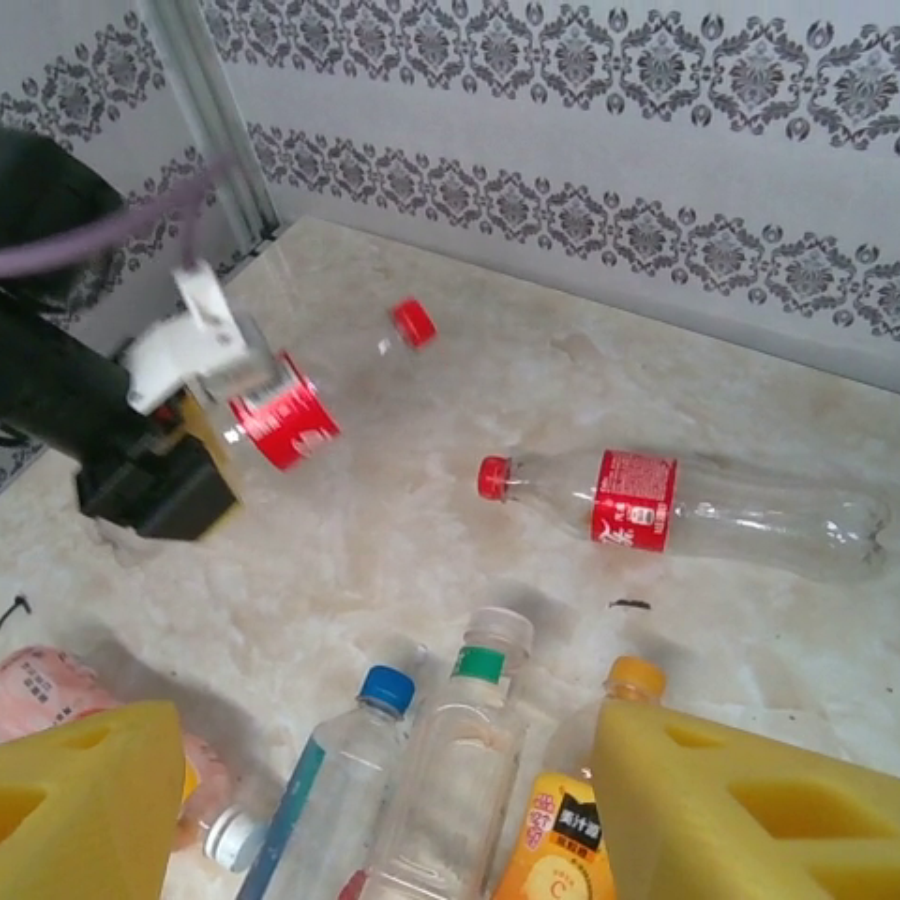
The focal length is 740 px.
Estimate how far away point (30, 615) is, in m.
0.568
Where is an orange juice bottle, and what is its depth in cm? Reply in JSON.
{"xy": [563, 833], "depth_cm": 35.0}
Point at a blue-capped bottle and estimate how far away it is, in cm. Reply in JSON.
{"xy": [385, 692], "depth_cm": 43.1}
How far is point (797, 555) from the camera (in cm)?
44.7
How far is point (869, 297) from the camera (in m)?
0.499
